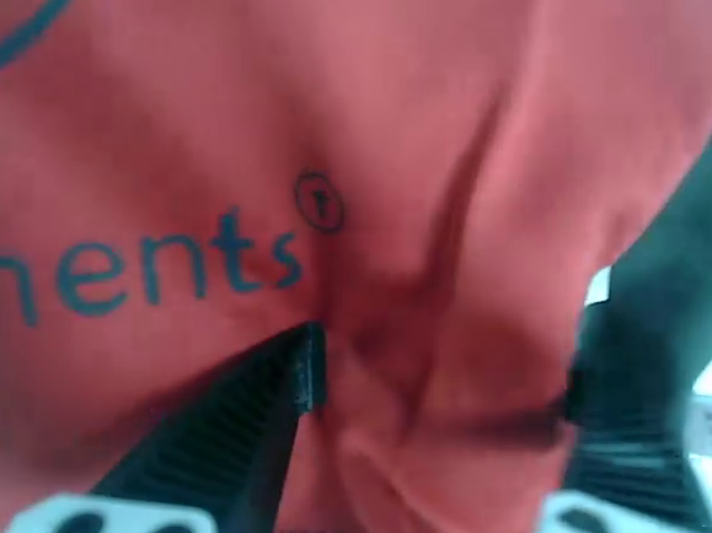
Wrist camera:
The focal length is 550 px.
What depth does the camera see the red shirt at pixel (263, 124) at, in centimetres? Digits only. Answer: 11.6
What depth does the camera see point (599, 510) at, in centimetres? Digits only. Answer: 7.6
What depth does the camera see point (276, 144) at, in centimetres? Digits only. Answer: 11.7
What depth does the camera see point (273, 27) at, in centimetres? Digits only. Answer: 11.0
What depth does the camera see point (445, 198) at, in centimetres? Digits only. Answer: 12.6
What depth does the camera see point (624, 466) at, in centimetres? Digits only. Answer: 8.9
